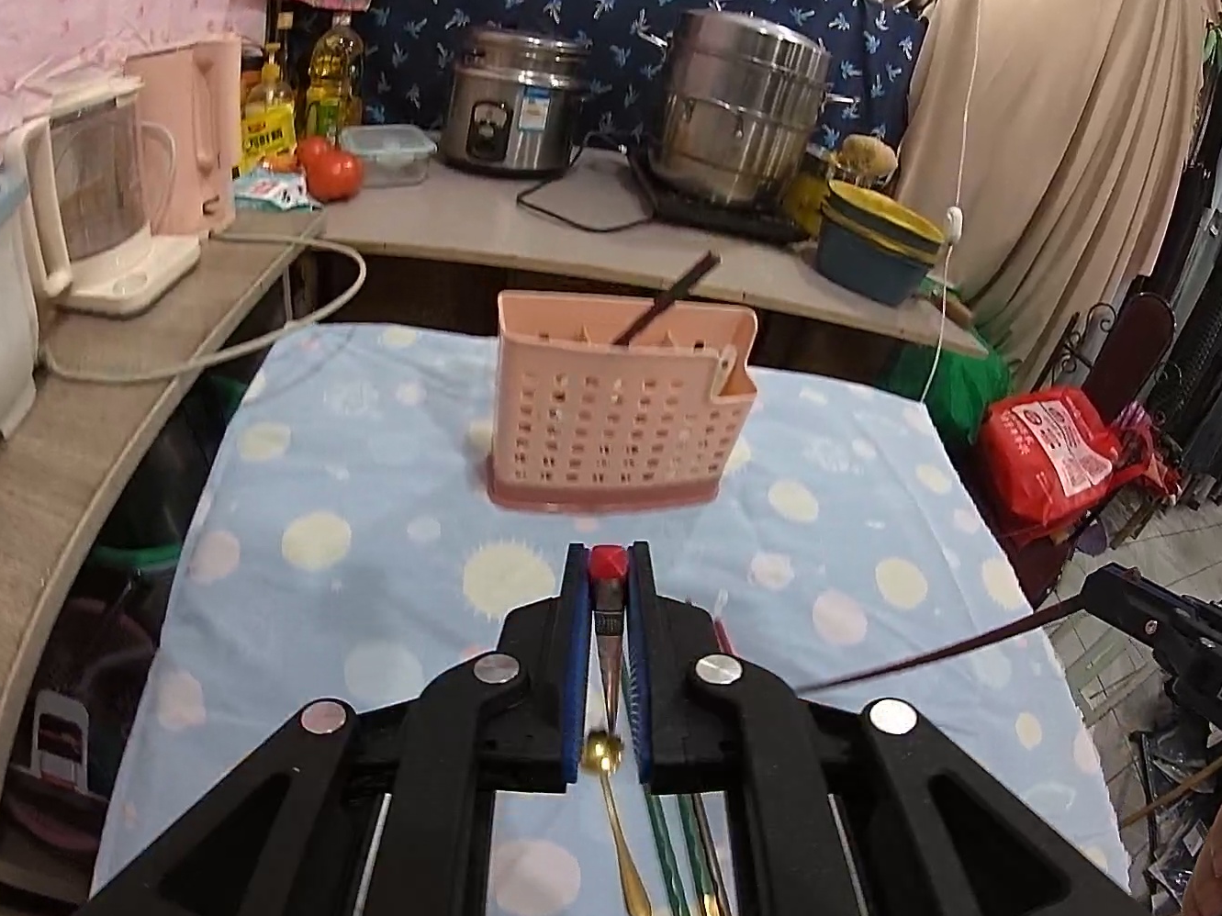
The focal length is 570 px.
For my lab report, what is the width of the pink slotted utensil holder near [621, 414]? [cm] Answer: 18.2
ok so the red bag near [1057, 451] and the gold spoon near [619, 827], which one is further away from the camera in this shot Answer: red bag
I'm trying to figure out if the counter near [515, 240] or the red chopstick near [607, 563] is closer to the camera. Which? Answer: red chopstick
